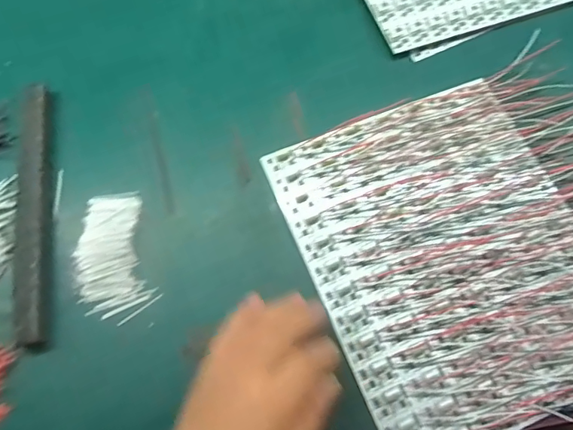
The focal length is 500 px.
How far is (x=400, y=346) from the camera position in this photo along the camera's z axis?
0.416m

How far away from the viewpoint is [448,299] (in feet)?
1.398

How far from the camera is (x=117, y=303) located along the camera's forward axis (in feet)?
1.375

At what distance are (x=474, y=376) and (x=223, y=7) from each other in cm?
43.9

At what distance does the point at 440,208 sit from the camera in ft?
1.489

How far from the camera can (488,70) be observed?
1.729 ft

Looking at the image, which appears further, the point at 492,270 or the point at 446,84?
the point at 446,84

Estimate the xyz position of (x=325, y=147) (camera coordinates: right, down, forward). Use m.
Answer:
(0.038, -0.065, 0.474)

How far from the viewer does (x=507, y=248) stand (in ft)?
1.438

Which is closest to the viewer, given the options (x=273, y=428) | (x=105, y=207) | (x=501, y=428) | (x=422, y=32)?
(x=273, y=428)

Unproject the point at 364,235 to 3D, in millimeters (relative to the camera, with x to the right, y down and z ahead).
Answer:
(70, 17, 444)

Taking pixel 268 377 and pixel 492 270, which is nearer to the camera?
pixel 268 377

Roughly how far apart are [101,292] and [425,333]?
0.269m

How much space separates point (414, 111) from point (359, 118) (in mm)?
55

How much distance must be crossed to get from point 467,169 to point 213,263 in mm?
250

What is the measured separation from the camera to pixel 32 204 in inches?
17.10

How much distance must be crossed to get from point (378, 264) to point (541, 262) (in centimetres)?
14.4

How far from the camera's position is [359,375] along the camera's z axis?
40.9 cm

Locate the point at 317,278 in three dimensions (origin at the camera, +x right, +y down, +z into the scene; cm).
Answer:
(2.7, 5.3, 43.2)

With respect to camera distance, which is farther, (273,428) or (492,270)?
(492,270)

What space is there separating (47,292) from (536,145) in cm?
45.9

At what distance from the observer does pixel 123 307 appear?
1.375 ft

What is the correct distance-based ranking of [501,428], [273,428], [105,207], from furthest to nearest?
[105,207]
[501,428]
[273,428]
